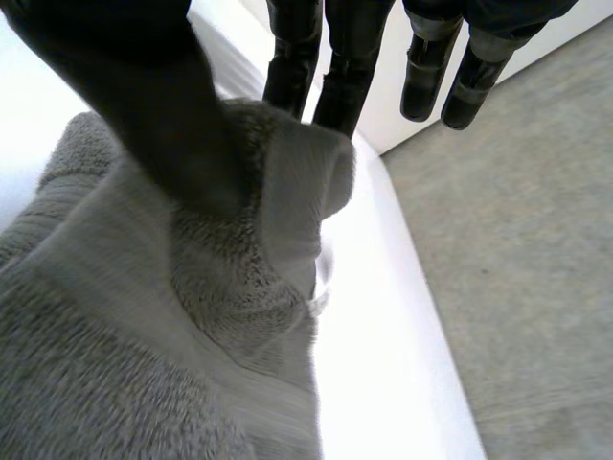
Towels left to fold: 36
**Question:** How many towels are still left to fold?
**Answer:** 36 towels

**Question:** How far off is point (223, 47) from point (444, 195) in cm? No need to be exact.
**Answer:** 51

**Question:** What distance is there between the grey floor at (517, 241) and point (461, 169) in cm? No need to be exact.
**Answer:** 19

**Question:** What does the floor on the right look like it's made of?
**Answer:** Concrete, by the look of it

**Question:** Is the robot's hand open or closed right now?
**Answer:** The hand looks open, with its fingers extended rather than curled into a fist.

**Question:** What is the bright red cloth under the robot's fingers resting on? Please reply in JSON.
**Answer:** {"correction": "the cloth is grey, not bright red", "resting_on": "a white surface"}

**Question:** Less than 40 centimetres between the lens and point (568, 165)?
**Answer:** no

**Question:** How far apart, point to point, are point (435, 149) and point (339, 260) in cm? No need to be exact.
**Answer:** 51

